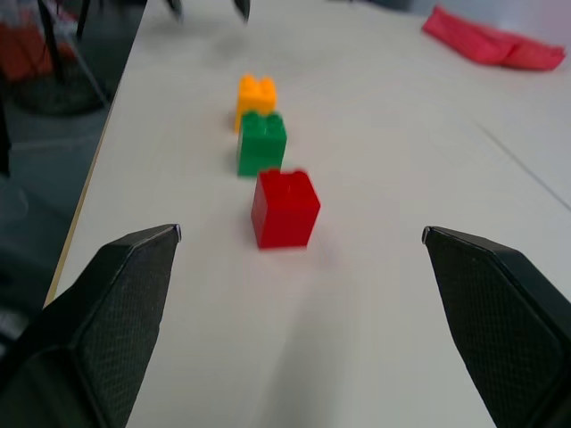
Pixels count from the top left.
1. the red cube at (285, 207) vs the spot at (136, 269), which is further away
The red cube at (285, 207)
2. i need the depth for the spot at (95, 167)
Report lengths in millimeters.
230 millimeters
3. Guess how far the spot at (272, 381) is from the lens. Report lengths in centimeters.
15.0 centimeters
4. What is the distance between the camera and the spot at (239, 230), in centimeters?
21.2 centimeters
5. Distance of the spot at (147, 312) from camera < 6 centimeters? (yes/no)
No
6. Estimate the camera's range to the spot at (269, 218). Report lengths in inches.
7.2 inches
